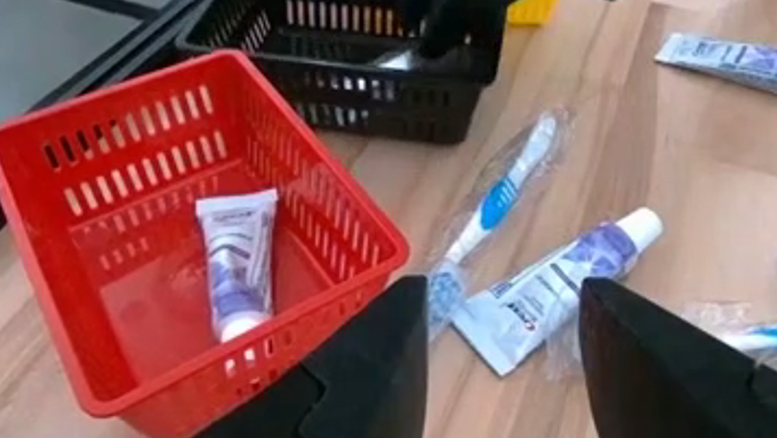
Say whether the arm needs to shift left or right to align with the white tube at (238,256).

It's left for the white tube at (238,256).

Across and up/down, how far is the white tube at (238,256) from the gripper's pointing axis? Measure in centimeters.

It's 9.3 centimeters to the left and 6.5 centimeters down in the gripper's frame.

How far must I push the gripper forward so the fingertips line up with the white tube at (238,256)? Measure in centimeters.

The white tube at (238,256) is 16.0 centimeters ahead.

